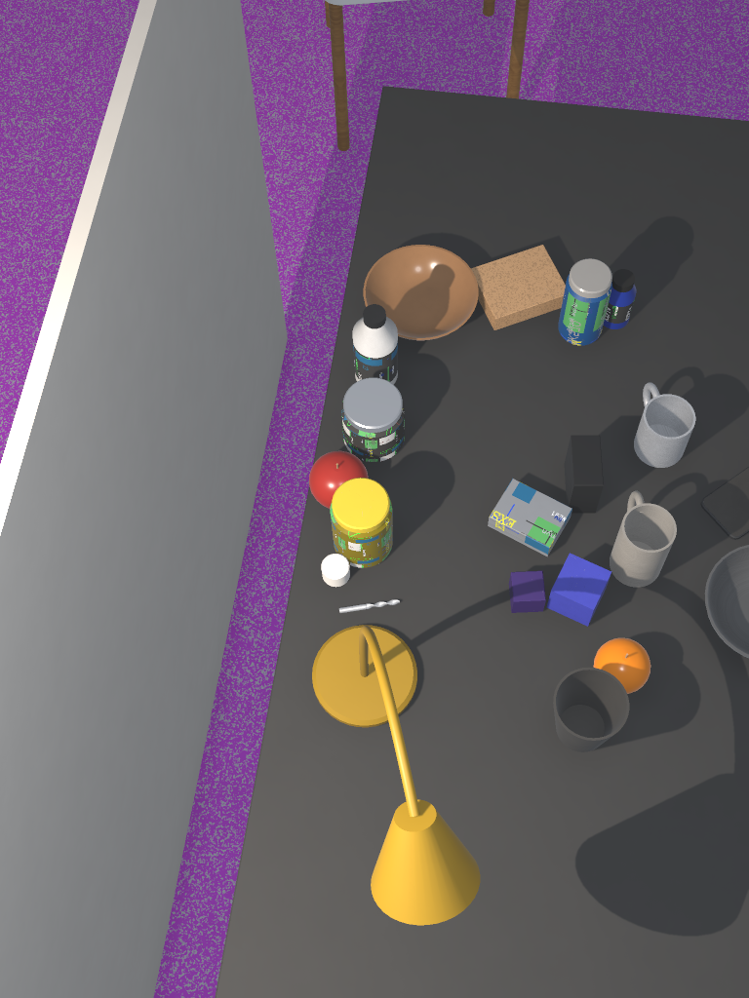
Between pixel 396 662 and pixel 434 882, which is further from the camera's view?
pixel 396 662

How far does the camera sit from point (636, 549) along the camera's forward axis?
1.62 meters

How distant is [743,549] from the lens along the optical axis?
5.548ft

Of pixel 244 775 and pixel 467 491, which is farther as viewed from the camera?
pixel 244 775

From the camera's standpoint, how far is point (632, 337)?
6.192 feet

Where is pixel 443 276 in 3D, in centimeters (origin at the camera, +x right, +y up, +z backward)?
(9.9, 32.1, -192.4)

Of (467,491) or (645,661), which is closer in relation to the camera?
(645,661)

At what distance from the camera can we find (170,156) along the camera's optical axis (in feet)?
5.61

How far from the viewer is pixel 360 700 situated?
5.385 ft

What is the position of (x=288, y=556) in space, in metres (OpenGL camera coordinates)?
(-0.168, -0.111, -2.606)

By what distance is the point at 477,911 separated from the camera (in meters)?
1.54

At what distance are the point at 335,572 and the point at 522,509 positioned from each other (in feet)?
0.85

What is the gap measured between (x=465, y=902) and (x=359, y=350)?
2.563 ft

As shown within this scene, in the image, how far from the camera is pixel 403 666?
5.445 feet

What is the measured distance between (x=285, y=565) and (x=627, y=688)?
109.7cm

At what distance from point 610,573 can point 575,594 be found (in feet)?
0.17

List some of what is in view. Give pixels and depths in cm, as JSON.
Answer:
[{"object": "box", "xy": [530, 517], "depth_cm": 173.5}]

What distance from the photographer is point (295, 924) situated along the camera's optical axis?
154.3 cm
